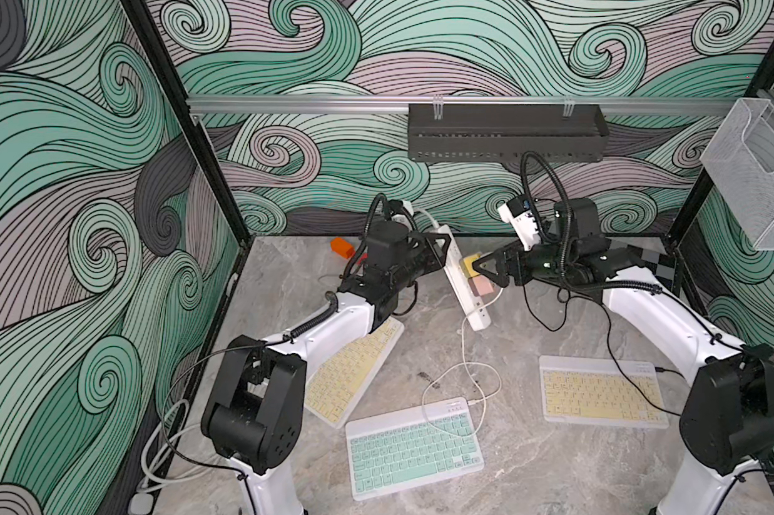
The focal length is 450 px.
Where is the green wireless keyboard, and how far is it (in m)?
(427, 444), 0.878 m
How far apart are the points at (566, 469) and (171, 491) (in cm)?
72.3
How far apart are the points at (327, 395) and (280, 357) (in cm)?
44.4
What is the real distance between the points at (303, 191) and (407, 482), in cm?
73.4
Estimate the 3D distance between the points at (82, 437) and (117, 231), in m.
0.34
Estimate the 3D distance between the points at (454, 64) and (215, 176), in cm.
62.6
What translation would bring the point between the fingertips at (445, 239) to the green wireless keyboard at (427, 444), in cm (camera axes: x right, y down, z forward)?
-3.5, 39.8, -2.5
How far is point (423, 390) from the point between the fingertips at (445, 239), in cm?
31.5
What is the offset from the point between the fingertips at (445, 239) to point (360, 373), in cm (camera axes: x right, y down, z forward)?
-17.2, 27.1, 2.4
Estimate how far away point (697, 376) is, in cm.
48.7
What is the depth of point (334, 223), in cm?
123.6
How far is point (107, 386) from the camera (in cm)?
77.2
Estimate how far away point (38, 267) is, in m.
0.64
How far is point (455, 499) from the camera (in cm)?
81.7
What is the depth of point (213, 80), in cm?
95.0
